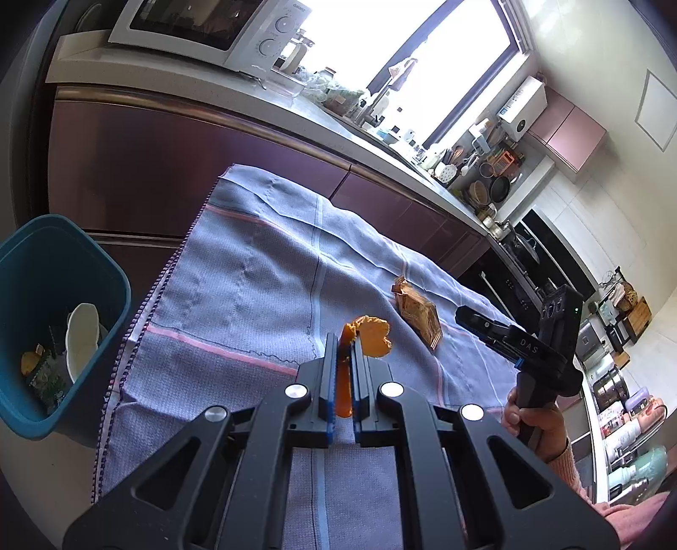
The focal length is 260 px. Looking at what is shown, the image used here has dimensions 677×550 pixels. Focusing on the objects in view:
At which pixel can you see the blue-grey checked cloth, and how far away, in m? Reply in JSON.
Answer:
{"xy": [254, 296], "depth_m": 0.207}

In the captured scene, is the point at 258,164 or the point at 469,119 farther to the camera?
the point at 469,119

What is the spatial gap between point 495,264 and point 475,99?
1.235 metres

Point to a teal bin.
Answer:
[114, 271]

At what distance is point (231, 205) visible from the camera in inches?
9.87

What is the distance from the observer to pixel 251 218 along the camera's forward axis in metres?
0.252

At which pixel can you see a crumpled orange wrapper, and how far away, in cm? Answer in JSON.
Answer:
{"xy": [372, 336], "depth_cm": 13.7}

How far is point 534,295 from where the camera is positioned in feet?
4.566

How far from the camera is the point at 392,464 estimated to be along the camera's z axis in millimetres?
169

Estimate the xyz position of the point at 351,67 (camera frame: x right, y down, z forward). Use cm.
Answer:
(4.4, -100.2, 97.9)

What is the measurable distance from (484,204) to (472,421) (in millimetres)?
2321

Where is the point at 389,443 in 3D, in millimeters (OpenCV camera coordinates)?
(15, 54, 69)

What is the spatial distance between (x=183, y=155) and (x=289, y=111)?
0.226 meters

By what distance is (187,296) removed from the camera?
16.6cm

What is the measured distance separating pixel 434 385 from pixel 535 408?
129 millimetres

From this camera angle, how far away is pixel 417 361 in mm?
279

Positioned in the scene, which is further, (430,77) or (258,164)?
(430,77)

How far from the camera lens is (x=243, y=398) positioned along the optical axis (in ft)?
0.470

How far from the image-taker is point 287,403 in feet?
0.239

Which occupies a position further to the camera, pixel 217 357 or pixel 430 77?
pixel 430 77
